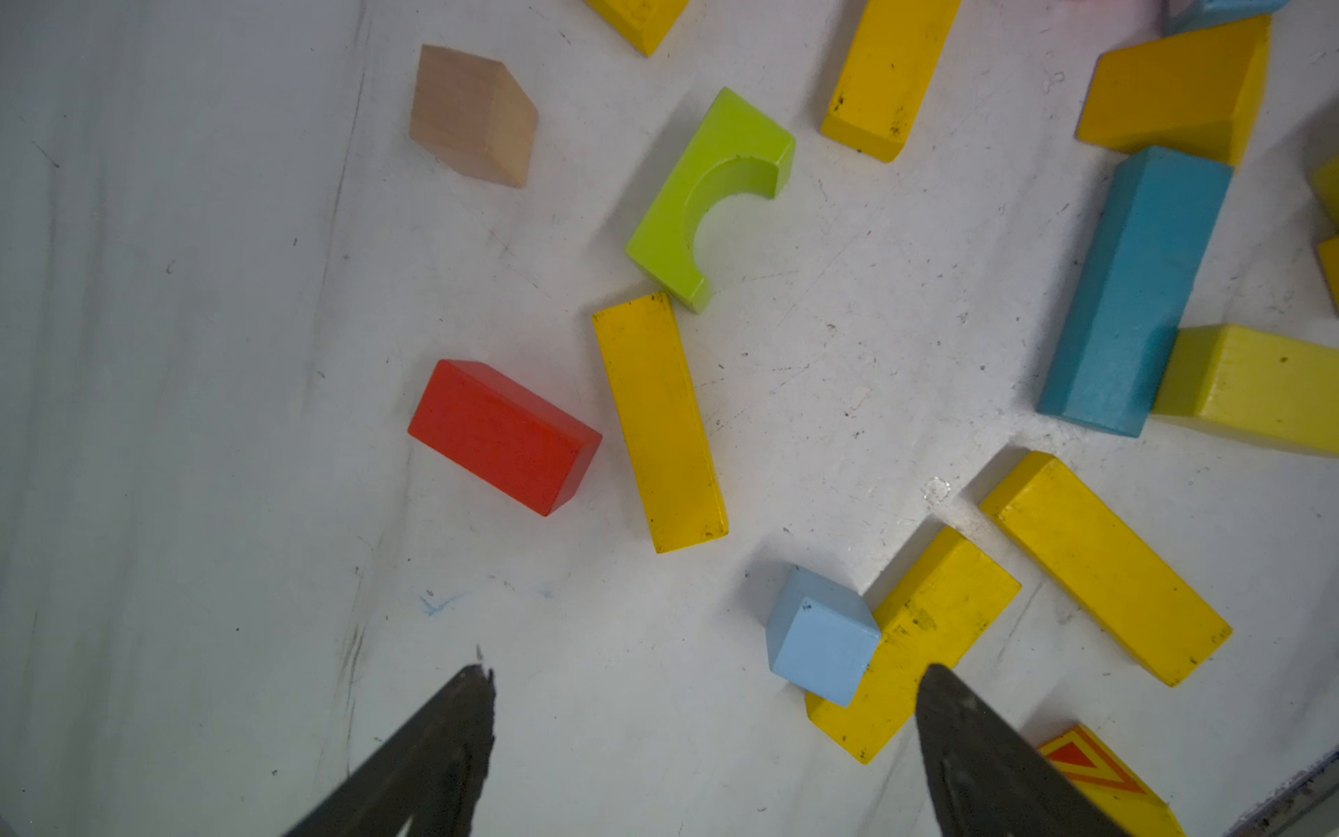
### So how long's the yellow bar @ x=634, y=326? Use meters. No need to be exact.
0.09

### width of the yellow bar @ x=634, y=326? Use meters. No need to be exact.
0.03

